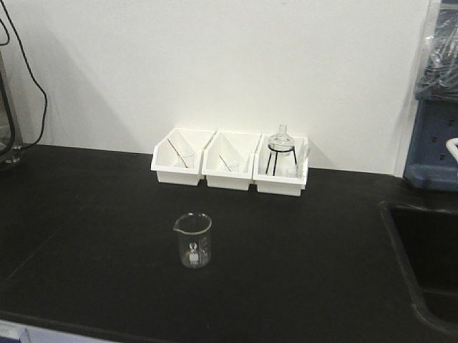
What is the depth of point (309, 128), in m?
1.15
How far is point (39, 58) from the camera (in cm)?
126.4
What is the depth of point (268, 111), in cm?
116.4
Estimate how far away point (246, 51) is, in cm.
109.9
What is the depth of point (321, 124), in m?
1.14
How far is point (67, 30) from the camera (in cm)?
120.0
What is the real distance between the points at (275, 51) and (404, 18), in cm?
36.3
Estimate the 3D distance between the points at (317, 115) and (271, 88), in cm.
17.0
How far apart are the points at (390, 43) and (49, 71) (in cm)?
114.3
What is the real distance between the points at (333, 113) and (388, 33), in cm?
27.1
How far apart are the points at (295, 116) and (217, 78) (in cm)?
28.2
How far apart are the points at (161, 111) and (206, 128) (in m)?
0.17
